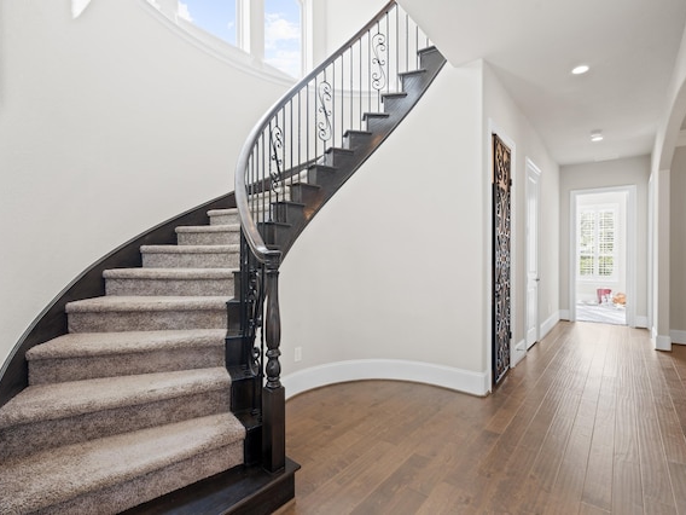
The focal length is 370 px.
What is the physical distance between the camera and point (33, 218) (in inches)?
83.1

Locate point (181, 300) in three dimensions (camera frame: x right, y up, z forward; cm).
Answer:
(-108, -29, 249)

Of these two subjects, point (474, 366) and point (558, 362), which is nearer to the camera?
point (474, 366)

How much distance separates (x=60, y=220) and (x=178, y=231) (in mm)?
1106

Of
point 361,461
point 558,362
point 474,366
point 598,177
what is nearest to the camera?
point 361,461

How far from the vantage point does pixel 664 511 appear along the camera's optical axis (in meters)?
1.73

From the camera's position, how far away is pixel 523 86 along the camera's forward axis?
3.60 metres

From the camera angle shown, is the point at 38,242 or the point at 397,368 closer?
the point at 38,242

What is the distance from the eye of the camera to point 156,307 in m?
2.39

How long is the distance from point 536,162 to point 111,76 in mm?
4850

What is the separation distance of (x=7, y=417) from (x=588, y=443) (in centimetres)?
317

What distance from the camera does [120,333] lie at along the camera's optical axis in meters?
2.37

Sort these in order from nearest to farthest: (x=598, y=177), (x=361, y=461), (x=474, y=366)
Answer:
(x=361, y=461)
(x=474, y=366)
(x=598, y=177)

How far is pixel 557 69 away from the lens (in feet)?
10.7

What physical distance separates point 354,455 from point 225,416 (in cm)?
82

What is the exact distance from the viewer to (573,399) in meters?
3.02

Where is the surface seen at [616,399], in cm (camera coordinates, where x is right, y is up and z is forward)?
(228, -118, 300)

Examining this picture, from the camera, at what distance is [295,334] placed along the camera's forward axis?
3089 mm

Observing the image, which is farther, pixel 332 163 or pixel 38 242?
pixel 332 163

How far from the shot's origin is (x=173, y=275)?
2.73m

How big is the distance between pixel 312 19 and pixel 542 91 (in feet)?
10.3

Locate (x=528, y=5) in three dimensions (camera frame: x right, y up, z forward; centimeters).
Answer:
(124, 168, 242)

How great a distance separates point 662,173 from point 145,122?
570cm
